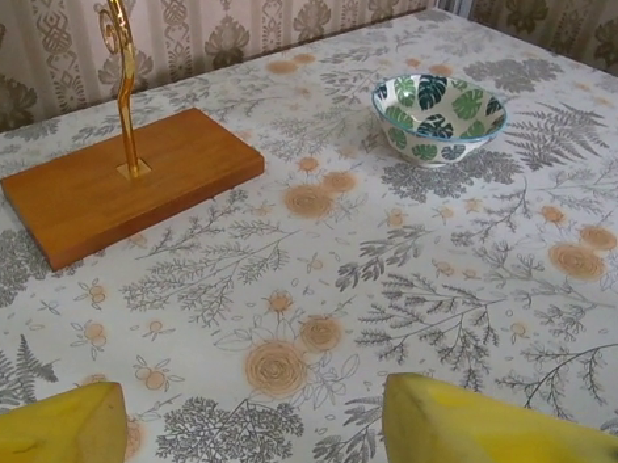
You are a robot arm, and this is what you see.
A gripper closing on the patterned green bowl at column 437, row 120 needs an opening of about 113 millimeters.
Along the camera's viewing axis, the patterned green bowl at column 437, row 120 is 529 millimeters out.
